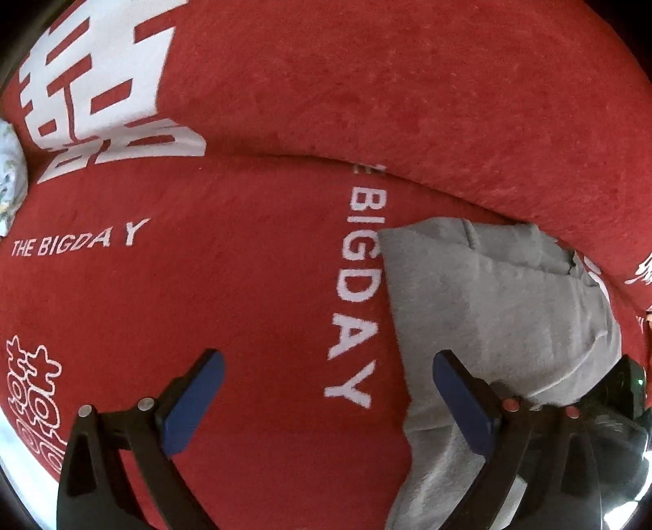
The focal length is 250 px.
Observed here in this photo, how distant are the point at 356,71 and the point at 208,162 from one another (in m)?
0.20

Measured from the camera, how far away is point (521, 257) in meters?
0.24

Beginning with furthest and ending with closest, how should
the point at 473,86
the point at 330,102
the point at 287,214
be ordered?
the point at 287,214 > the point at 330,102 > the point at 473,86

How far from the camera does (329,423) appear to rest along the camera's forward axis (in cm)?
17.4

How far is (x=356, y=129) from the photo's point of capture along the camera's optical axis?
0.20m

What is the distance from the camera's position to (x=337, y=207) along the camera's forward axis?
24.9 cm

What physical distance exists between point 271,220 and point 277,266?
4.8 cm

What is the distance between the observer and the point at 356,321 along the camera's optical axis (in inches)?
8.16

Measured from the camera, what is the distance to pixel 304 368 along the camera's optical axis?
19.0 centimetres

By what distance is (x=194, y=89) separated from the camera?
0.16 m

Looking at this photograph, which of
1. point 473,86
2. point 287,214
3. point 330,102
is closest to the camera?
point 473,86

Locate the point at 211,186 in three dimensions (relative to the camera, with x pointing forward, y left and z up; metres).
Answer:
(0.246, 0.122, 0.093)

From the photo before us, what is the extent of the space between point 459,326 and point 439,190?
0.16 metres

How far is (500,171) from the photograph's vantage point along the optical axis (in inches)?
7.52

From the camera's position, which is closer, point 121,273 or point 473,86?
point 473,86

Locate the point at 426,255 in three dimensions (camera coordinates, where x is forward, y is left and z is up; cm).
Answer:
(22.0, -9.6, 1.5)

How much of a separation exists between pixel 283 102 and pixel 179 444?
24.0 centimetres

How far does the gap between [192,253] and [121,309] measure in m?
0.10

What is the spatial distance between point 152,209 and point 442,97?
30.3cm

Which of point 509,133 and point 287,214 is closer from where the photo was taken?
point 509,133

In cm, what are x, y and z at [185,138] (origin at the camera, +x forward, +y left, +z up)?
(24.7, 17.0, 16.4)

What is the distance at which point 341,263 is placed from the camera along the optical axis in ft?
0.74

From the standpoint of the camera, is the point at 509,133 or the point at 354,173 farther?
the point at 354,173
